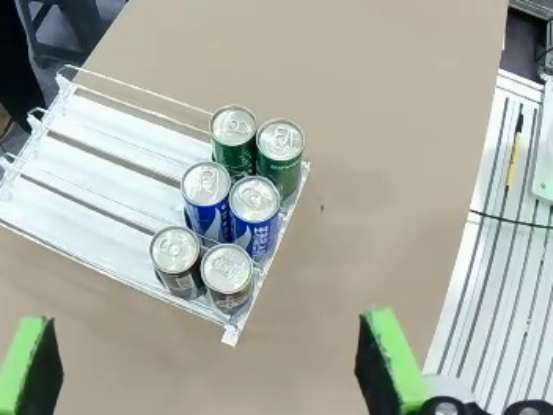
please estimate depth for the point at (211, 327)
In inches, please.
~25.9 in

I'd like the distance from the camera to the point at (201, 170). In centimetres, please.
~58.1 cm

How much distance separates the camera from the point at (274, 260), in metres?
~0.694 m

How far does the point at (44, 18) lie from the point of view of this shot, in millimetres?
~1928 mm

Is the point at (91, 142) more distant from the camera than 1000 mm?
no

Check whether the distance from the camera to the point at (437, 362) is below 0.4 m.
no

